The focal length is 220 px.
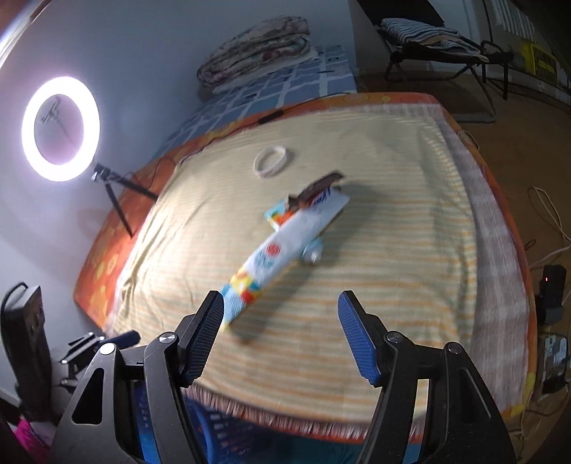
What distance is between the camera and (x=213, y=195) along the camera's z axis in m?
0.38

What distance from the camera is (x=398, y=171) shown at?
25.5cm

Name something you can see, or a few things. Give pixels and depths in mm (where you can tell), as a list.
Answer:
- striped yellow cloth [393,286]: 185 mm
- long colourful carton [282,250]: 228 mm
- folding chair [440,57]
- white tape ring [273,161]
- tripod [112,195]: 416 mm
- dark brown wrapper [319,187]: 239 mm

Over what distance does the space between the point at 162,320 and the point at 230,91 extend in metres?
1.30

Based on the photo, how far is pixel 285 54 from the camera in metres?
0.92

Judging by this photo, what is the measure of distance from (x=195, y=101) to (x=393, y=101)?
4.325 ft

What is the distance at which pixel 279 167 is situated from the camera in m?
0.34

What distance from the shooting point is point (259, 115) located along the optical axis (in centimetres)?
55.5

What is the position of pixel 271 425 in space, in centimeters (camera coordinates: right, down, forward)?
(-0.9, 18.5, 15.6)

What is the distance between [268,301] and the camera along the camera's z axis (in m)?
0.23

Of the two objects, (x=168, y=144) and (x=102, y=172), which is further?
(x=168, y=144)

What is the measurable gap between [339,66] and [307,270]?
85.1 centimetres

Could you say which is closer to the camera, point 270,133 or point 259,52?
point 270,133

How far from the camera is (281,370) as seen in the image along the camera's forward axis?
0.598 feet

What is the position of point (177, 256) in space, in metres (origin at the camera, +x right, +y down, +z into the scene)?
(-0.167, 0.031, 0.328)

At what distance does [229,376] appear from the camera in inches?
7.68

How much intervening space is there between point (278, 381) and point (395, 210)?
0.724ft
